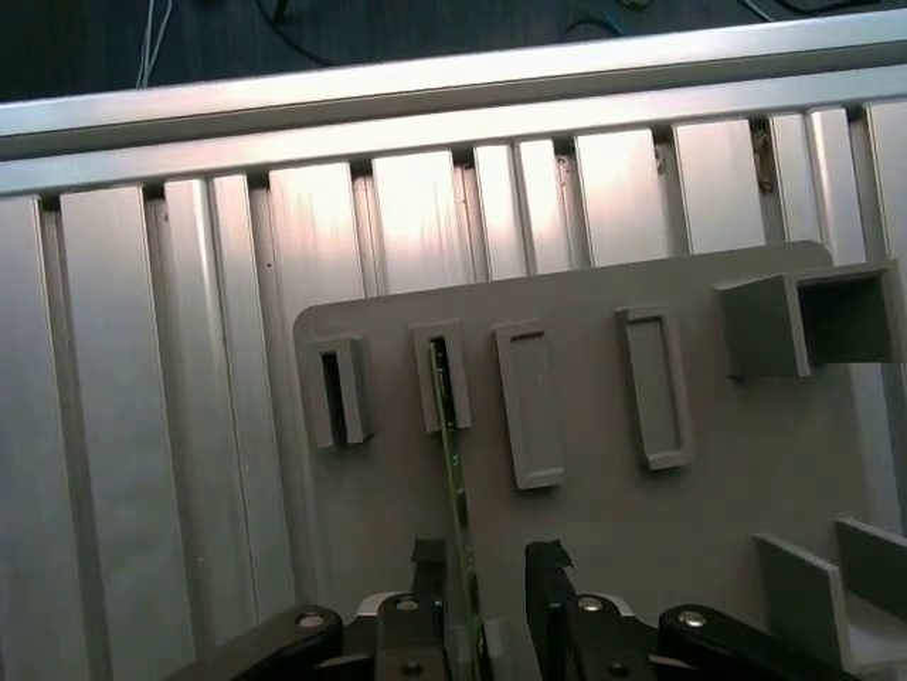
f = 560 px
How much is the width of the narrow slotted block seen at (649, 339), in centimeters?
1.9 centimeters

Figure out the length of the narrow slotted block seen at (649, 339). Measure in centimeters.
5.7 centimeters

